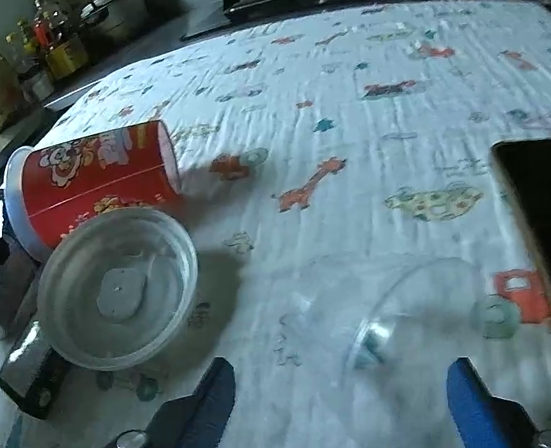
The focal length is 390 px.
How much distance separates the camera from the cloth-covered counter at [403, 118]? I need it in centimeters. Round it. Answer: 26 cm
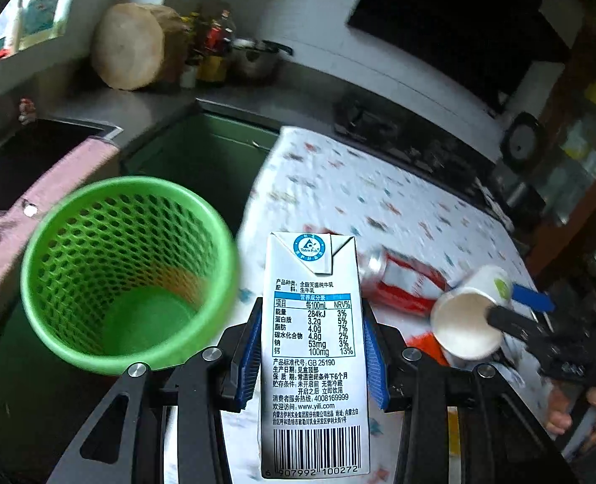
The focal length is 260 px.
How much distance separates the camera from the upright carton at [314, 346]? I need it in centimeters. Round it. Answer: 9 cm
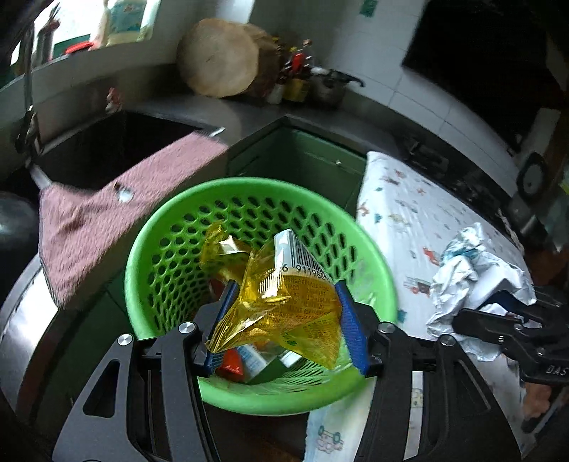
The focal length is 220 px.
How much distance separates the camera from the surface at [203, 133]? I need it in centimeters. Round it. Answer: 39 cm
